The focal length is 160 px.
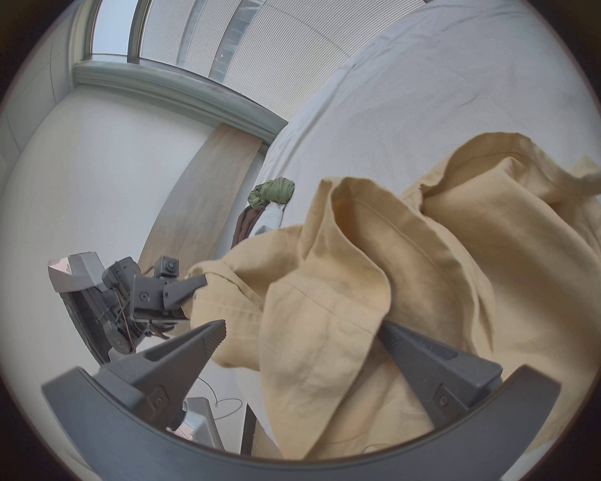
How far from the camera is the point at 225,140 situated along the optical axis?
105.4 centimetres

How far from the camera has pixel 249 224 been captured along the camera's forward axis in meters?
0.457

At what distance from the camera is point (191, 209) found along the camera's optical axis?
83.9 centimetres

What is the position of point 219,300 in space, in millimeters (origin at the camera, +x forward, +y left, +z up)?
(121, 66, -49)

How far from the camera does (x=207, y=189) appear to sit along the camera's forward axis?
3.002 feet

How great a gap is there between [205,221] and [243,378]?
835mm

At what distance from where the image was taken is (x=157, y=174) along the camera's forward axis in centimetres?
80.3

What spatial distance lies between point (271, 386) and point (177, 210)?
103.2cm

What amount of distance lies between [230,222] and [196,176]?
38.4cm

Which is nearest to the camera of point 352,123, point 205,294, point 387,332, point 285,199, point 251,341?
point 387,332

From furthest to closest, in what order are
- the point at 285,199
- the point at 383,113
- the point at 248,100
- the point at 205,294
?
the point at 248,100
the point at 285,199
the point at 383,113
the point at 205,294

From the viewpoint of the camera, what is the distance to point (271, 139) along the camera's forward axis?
46.90 inches

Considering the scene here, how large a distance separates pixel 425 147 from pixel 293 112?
1.263 meters

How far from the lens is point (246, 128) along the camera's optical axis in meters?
1.102

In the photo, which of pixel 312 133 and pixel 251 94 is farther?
pixel 251 94

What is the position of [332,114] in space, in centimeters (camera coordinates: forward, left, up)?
(38.7, -9.4, 36.0)

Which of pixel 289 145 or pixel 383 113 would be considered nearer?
pixel 383 113

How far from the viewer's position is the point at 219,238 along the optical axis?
0.891m

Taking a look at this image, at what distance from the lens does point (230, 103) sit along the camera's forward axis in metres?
0.891

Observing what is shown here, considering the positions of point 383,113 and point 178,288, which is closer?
point 178,288

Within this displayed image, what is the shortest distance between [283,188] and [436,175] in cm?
38.9

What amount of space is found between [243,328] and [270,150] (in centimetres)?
126.8

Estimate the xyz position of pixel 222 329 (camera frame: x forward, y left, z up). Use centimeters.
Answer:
(8.3, 4.6, -5.2)
